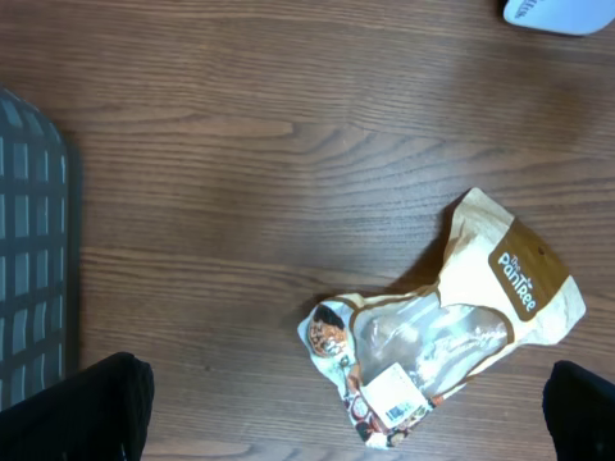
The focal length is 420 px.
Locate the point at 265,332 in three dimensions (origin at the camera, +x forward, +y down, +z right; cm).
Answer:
(36.6, 8.8, -3.5)

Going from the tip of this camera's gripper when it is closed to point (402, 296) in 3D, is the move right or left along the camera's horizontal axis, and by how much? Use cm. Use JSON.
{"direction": "right", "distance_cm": 6.9}

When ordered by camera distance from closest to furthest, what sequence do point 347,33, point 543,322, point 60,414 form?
point 60,414, point 543,322, point 347,33

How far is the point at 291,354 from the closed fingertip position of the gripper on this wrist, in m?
0.282

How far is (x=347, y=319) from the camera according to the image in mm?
324

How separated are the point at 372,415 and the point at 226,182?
0.230 m

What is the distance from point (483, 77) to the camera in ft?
1.153

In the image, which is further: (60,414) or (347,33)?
(347,33)

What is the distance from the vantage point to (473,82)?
0.352 m

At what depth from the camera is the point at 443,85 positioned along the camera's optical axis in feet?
1.158

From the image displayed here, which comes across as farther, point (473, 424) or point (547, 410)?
point (473, 424)

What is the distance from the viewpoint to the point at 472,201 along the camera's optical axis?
0.350m

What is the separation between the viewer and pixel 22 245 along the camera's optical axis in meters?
0.274

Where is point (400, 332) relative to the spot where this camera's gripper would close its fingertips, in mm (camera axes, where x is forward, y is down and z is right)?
(228, 46, 66)

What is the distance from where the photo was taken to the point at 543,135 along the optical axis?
0.350 meters

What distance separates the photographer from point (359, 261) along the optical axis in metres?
0.361

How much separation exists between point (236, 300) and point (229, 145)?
133mm

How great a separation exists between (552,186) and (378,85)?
0.179 m

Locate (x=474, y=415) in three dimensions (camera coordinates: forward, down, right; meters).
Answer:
(0.361, 0.167, 0.151)

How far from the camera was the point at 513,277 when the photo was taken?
312 millimetres

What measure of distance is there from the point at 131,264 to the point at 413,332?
0.243m

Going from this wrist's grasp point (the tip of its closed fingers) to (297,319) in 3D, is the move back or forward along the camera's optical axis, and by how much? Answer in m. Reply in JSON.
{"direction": "forward", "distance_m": 0.270}

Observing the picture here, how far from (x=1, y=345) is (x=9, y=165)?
10.4 centimetres

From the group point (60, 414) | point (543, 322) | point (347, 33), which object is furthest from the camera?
point (347, 33)

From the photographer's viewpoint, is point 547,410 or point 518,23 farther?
point 518,23

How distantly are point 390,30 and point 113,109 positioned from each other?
0.245 m

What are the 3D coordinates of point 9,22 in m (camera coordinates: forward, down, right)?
(0.368, -0.173, -0.247)
